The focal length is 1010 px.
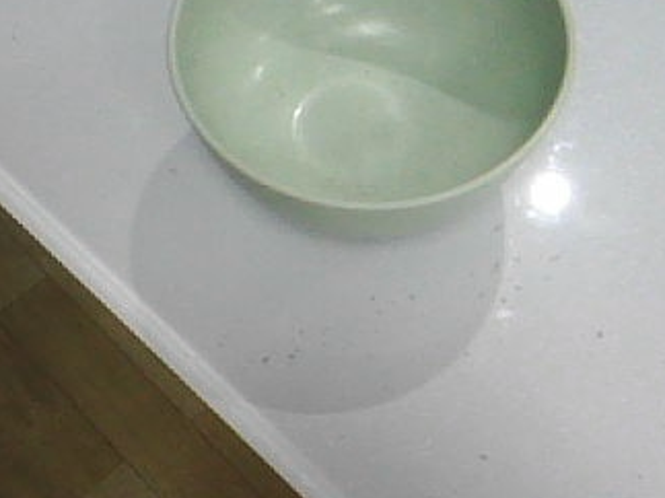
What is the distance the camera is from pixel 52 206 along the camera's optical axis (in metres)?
0.375

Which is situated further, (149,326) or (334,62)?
(334,62)

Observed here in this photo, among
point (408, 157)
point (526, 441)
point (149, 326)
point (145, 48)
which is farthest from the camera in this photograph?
point (145, 48)

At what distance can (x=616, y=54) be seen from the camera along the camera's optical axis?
0.406 m

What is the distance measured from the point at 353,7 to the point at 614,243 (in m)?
0.130

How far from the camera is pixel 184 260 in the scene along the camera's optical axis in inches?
14.29

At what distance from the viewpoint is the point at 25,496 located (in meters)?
1.116

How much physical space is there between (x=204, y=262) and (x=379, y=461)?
0.096 metres

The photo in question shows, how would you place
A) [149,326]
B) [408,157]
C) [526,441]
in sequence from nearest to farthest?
[526,441]
[149,326]
[408,157]

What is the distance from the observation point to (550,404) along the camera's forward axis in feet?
1.108

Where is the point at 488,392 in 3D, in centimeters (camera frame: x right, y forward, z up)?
(5.3, 34.0, -4.8)

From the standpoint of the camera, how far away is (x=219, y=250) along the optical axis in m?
0.365

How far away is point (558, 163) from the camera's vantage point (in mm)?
382

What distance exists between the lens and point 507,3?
363mm

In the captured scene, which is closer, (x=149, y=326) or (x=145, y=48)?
(x=149, y=326)

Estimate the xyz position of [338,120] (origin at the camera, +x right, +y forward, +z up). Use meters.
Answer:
(0.002, 0.382, 0.048)

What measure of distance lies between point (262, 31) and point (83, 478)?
865 mm

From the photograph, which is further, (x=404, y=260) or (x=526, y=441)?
(x=404, y=260)

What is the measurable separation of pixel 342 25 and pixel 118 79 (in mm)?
90

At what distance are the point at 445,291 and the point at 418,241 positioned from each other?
21 mm

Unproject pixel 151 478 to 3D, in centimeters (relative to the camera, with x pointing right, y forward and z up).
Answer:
(-20.4, 112.4, -25.8)

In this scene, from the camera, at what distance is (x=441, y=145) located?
14.80 inches

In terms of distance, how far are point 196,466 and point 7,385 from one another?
0.248 m
